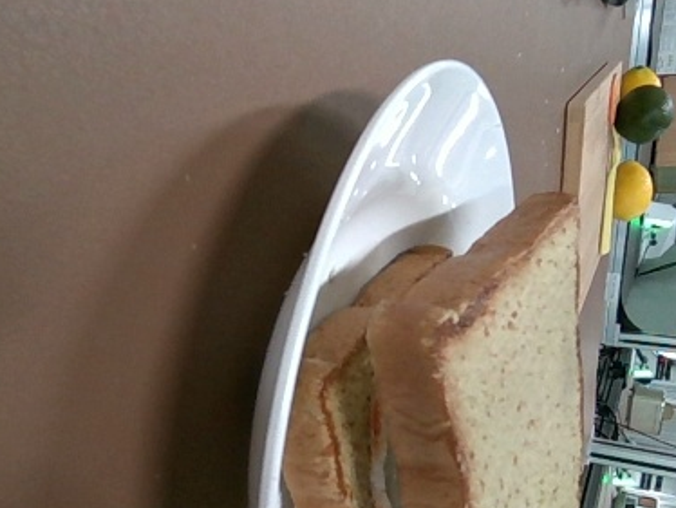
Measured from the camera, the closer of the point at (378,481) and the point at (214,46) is the point at (214,46).
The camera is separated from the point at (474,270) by 19.2 centimeters.
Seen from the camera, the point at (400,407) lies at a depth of 17.1 centimeters.
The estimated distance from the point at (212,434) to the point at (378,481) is 5.5 centimeters.
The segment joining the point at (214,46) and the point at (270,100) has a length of 2.6 centimeters.
